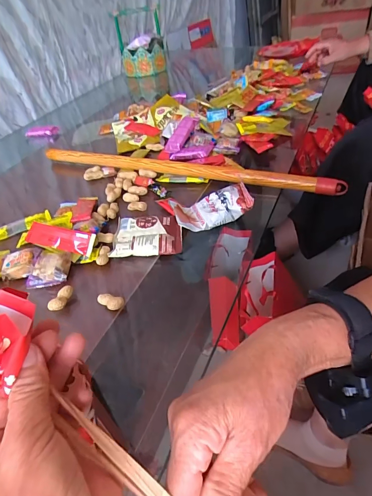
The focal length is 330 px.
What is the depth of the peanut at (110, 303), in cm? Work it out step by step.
Edges: (96, 298), (123, 305)
True span ~ 3.5 cm
Span in the image = sqrt((123 - 96)**2 + (305 - 298)**2) = 28 px
Depth = focal length * true span / span in the image = 330 * 3.5 / 28 = 41.2 cm
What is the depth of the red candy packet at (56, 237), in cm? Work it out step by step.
Edges: (27, 231), (93, 246)
True span ~ 9.7 cm
Span in the image = sqrt((93 - 27)**2 + (246 - 231)**2) = 68 px
Depth = focal length * true span / span in the image = 330 * 9.7 / 68 = 47.1 cm
